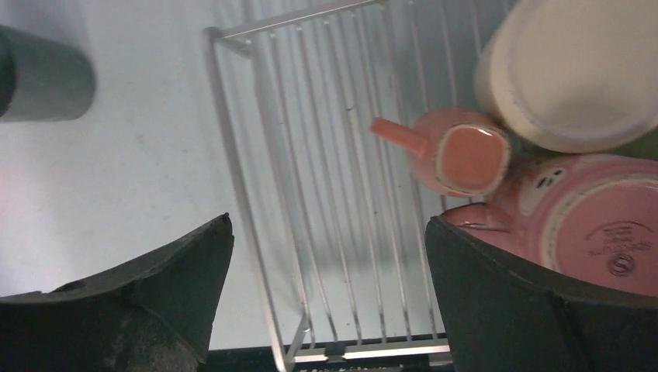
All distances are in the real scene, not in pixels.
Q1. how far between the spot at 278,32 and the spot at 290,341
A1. 33.9cm

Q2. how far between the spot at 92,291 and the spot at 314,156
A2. 28.4cm

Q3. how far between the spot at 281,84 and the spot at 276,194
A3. 11.4cm

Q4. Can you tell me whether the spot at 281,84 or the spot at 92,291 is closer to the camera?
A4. the spot at 92,291

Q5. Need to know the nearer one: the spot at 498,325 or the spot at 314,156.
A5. the spot at 498,325

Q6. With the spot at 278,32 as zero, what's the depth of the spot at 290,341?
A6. 5.6cm

